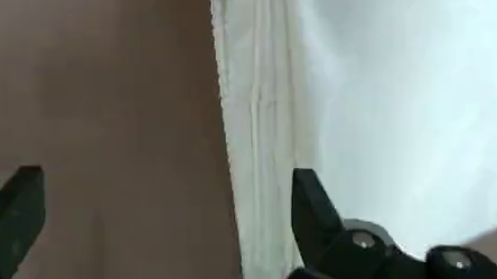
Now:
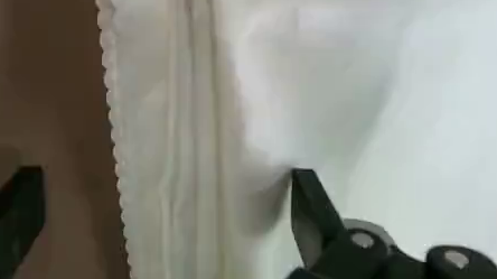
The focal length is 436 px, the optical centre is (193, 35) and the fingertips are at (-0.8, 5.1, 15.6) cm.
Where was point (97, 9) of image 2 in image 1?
out of view
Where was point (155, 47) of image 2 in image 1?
[246, 10]
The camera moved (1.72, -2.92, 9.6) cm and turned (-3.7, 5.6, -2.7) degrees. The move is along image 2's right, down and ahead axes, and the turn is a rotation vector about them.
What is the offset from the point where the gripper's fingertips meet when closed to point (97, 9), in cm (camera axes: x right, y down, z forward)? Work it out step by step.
Match in image 1: out of view, so can't triangulate
Depth ~ 13.9 cm
Right of the camera = (x - centre x) * depth / focal length = (97 - 193) * 13.9 / 436 = -3.1 cm
Down from the camera = (y - centre y) * depth / focal length = (9 - 35) * 13.9 / 436 = -0.8 cm
Offset = (right, down, depth) - fingertips = (-3.1, -0.8, 13.9) - (-0.8, 5.1, 15.6) = (-2.3, -5.9, -1.7) cm
If I closed now, would that point be between the fingertips? no
